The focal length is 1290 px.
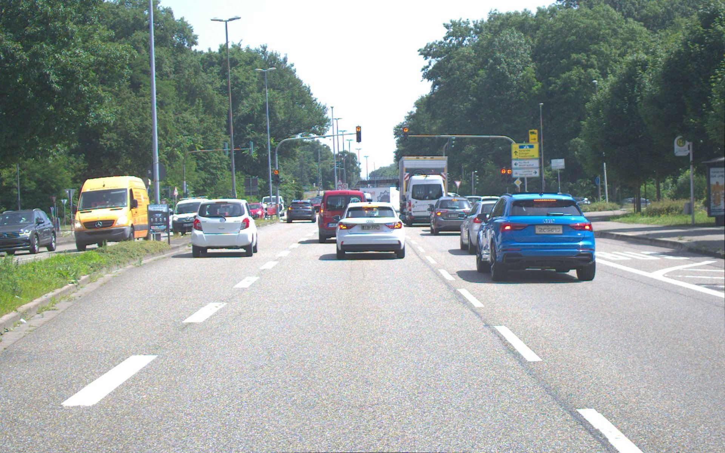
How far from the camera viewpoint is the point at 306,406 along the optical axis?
9.40 m

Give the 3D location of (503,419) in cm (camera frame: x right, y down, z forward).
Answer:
(97, 134, 881)

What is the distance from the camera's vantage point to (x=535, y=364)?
38.5 feet

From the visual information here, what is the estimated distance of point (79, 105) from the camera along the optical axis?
218ft

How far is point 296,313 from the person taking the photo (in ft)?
55.1

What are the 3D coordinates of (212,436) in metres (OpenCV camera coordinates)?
(-0.94, 1.35, 8.22)

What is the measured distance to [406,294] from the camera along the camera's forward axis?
64.8ft

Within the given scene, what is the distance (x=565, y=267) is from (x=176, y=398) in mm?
14318

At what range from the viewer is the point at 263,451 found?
7.75 meters

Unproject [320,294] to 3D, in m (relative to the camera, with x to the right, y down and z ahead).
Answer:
(-0.61, 1.11, 19.90)

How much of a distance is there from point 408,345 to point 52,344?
3.72 meters

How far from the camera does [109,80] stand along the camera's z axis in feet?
224

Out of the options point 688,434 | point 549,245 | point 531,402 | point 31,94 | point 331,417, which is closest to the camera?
point 688,434

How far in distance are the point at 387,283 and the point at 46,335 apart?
900cm

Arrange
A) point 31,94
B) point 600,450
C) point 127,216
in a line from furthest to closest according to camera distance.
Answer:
point 31,94 > point 127,216 > point 600,450

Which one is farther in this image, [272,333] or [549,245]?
[549,245]

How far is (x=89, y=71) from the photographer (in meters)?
60.8

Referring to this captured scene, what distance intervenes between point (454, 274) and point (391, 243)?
703 cm

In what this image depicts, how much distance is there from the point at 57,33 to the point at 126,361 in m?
49.2

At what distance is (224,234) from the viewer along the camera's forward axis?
33.5m

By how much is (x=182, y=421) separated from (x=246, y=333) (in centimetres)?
546

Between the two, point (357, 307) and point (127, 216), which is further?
point (127, 216)

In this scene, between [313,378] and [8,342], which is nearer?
[313,378]
